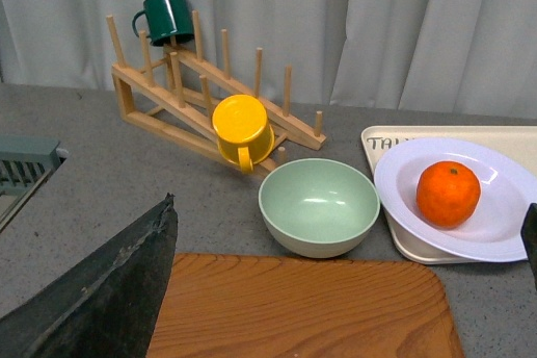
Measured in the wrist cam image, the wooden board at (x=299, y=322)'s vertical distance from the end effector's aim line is 0.268 m down.
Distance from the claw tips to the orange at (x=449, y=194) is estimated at 0.397 m.
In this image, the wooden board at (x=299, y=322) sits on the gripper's left.
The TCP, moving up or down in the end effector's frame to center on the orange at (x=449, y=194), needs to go 0.220 m down.
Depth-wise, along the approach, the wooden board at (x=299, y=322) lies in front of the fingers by 0.167 m.
